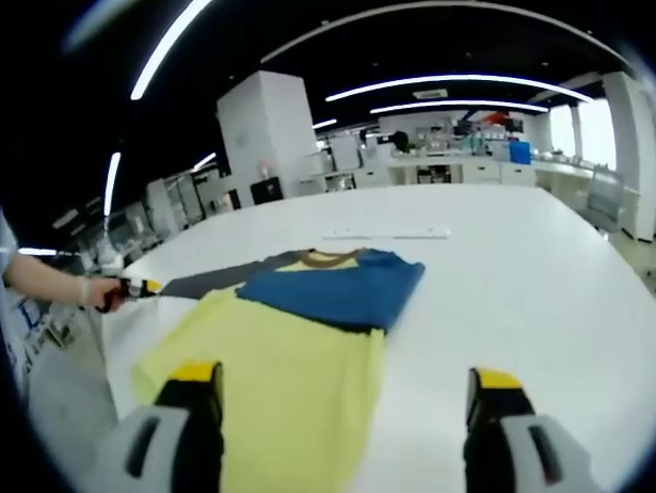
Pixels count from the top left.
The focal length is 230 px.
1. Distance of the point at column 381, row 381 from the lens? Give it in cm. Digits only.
17
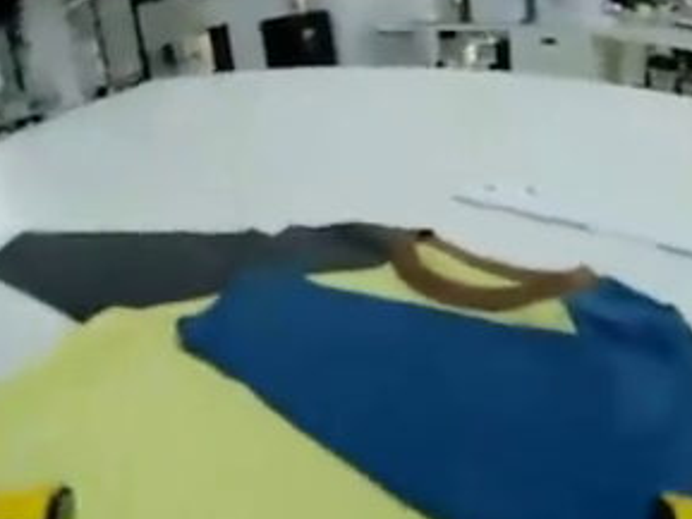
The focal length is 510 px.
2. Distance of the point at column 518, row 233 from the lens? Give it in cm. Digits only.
37
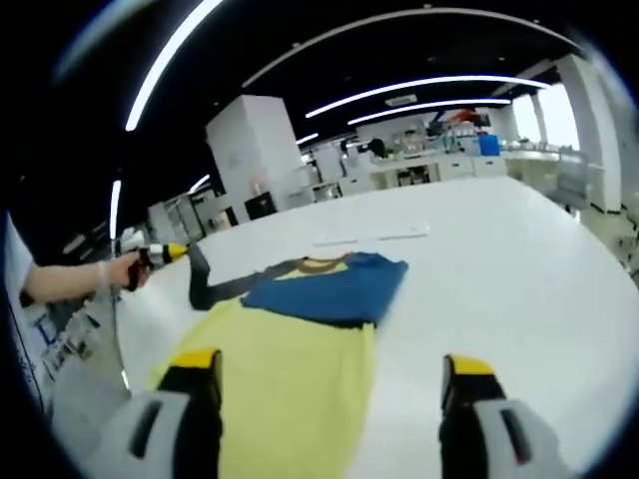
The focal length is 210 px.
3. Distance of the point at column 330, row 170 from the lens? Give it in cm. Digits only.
241
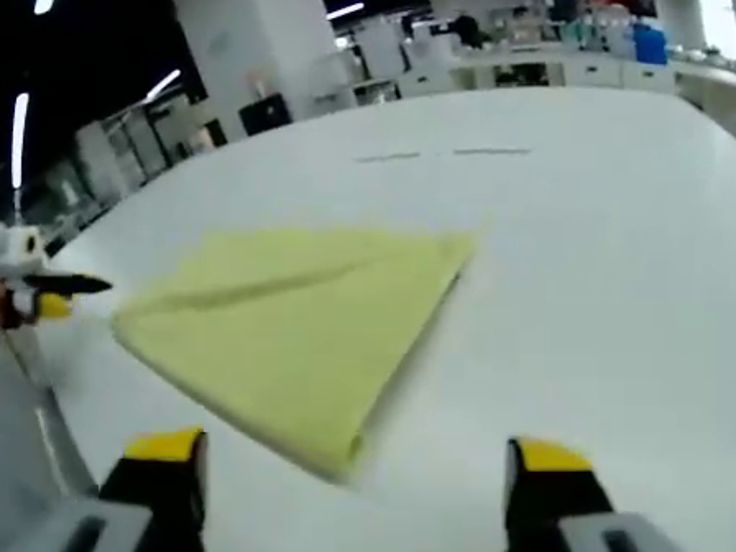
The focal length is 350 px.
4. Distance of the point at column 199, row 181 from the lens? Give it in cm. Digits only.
93
